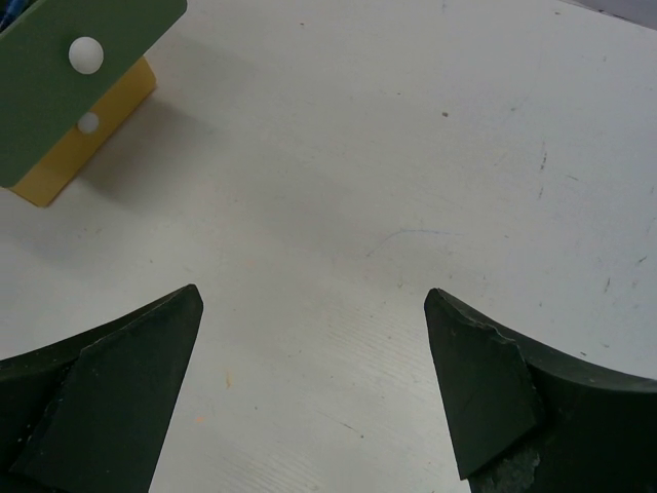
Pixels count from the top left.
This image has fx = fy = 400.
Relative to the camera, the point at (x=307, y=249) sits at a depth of 381 mm.
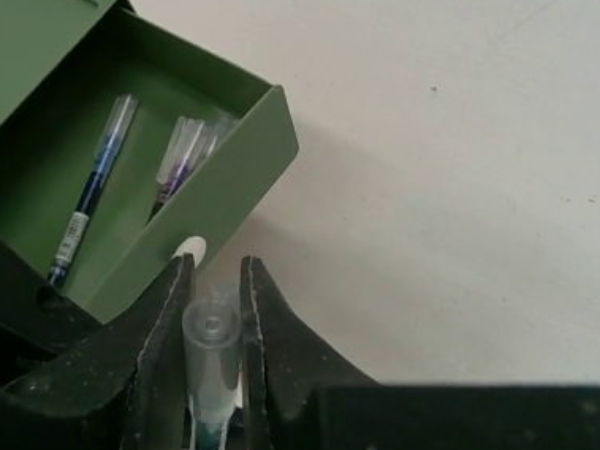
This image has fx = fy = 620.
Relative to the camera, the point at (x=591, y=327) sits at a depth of 422 mm.
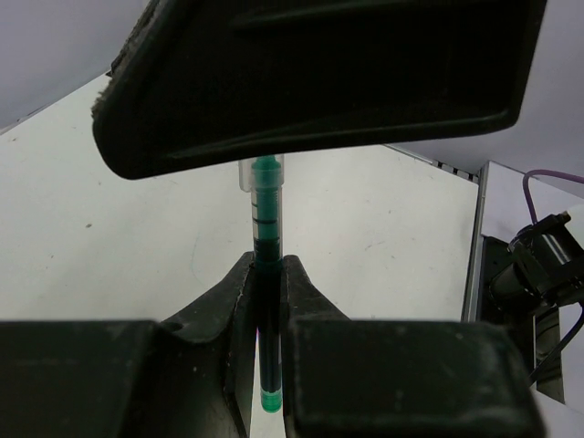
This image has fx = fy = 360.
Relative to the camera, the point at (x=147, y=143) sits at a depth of 68 mm.
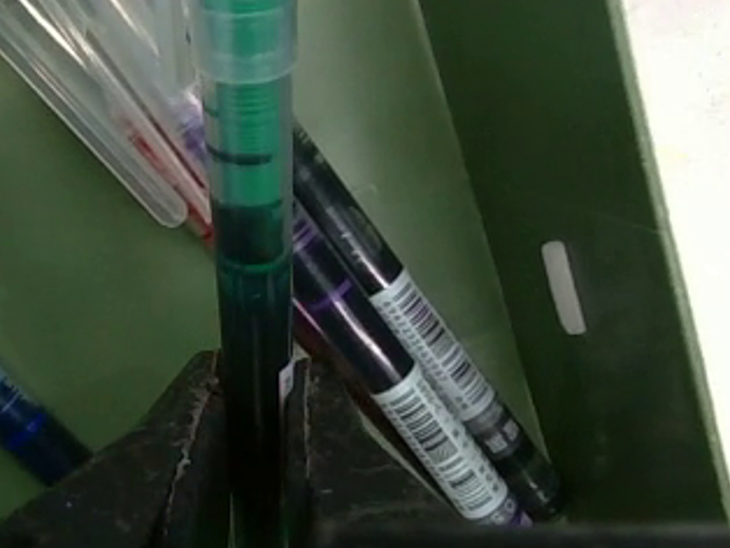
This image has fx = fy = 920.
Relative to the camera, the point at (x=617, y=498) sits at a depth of 151 mm.
